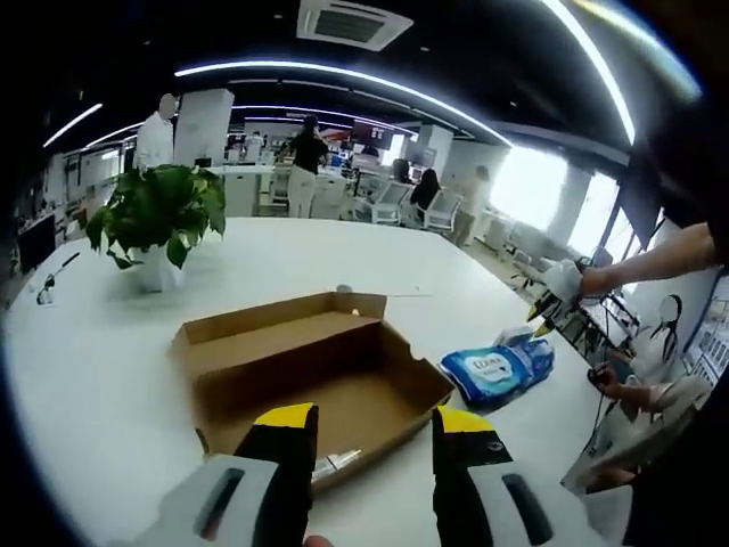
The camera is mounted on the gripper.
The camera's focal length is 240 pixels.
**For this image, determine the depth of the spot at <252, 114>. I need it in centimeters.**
Approximately 415.9 cm.

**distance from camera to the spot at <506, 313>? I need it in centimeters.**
The depth is 68.1 cm.

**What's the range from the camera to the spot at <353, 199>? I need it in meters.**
Roughly 2.773 m from the viewpoint.

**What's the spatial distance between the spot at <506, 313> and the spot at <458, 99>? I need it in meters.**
Around 4.406 m.

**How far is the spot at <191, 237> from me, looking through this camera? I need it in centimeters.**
Around 38.1 cm.

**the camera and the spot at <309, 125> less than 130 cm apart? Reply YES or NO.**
NO.

